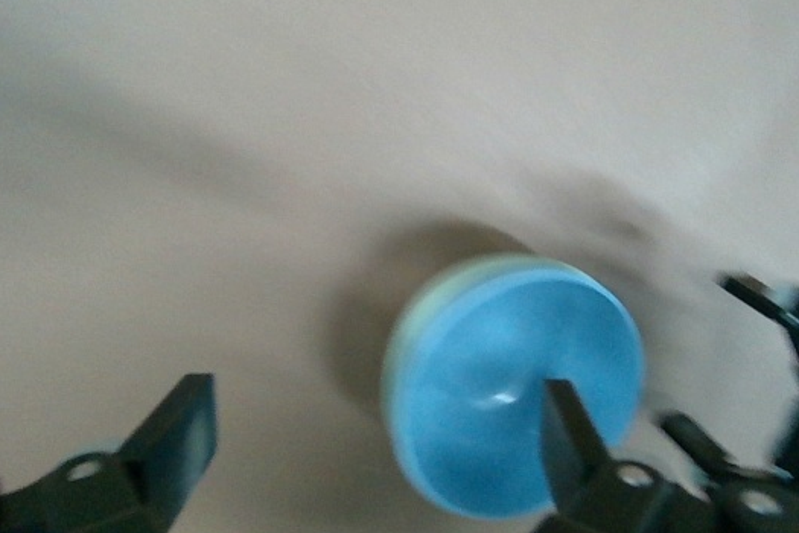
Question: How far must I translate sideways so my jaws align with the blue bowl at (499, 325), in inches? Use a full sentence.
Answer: Lining my fingers up with the blue bowl at (499, 325) takes a sideways move of 2 inches right.

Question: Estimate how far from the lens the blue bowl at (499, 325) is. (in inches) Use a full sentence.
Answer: The image puts the blue bowl at (499, 325) at a depth of 13 inches.

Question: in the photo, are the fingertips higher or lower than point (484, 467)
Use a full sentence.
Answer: The fingertips are higher in the photo.

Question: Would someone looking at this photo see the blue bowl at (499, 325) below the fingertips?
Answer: No.

